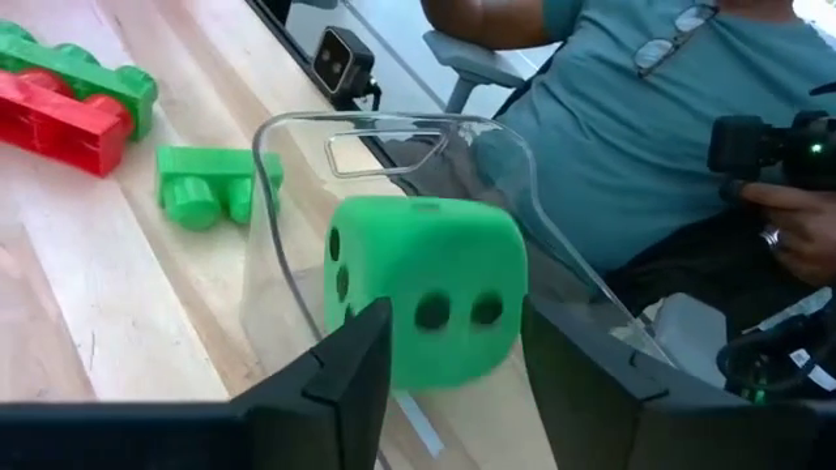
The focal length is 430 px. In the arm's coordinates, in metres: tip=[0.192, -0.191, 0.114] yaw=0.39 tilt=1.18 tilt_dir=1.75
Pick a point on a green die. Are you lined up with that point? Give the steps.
Green die: pixel (431, 294)
Going straight down, the gripper lands at: (318, 458)
Offset right in the image ≈ 0.004 m
Offset up in the image ≈ 0.022 m
Image right, in the arm's axes = (cos(yaw), sin(yaw)) = (cos(0.39), sin(0.39)) = (0.925, 0.380)
Image up, in the arm's axes = (-sin(yaw), cos(yaw)) = (-0.380, 0.925)
Move = offset right × image right + offset up × image up = 0.004 × (0.925, 0.380) + 0.022 × (-0.380, 0.925) = (-0.005, 0.022) m
Target = tip + move = (0.192, -0.191) + (-0.005, 0.022) = (0.187, -0.169) m
Length of the move = √((-0.005)² + 0.022²) = 0.023 m
Lined up (within 0.02 m)? 0.023 ≥ 0.02, so no
